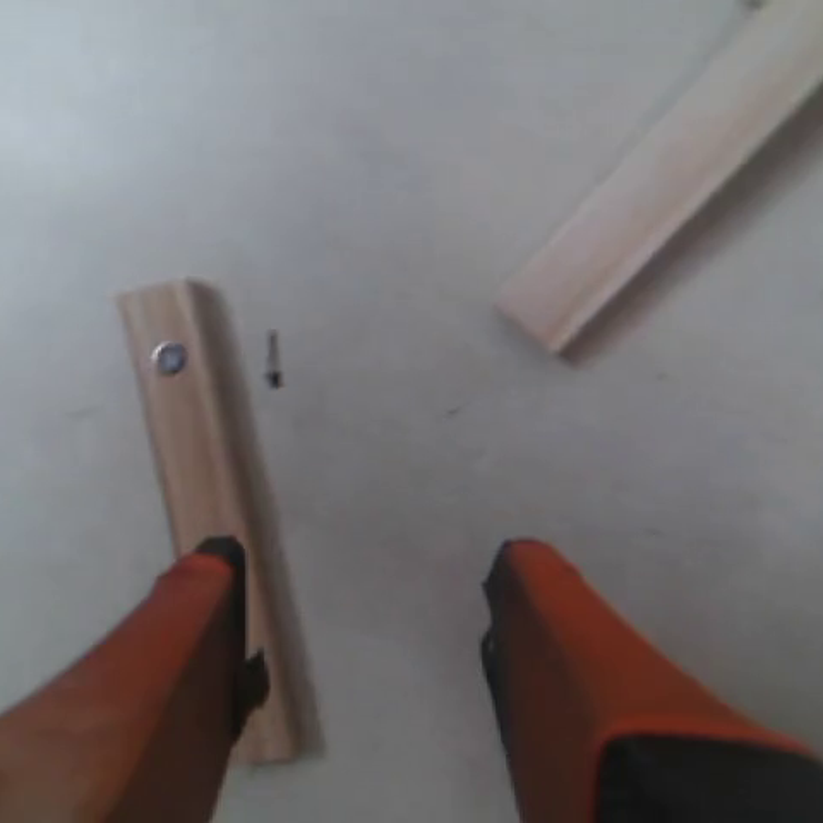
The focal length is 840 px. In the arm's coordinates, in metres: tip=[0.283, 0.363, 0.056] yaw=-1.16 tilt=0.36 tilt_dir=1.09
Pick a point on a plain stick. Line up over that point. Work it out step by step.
Plain stick: pixel (690, 172)
Going straight down, the gripper lands at: (439, 501)
Gap right in the image ≈ 0.048 m
Gap up in the image ≈ 0.070 m
Image right, in the arm's axes = (cos(yaw), sin(yaw)) = (cos(-1.16), sin(-1.16)) = (0.399, -0.917)
Image up, in the arm's axes = (-sin(yaw), cos(yaw)) = (0.917, 0.399)
Move = gap right * image right + gap up * image up = 0.048 * (0.399, -0.917) + 0.070 * (0.917, 0.399) = (0.083, -0.016) m
Goal = tip + move = (0.283, 0.363) + (0.083, -0.016) = (0.366, 0.347) m
Length of the move = sqrt(0.083^2 + (-0.016)^2) = 0.085 m
Lined up already (within 0.02 m)? 0.085 >= 0.02, so no
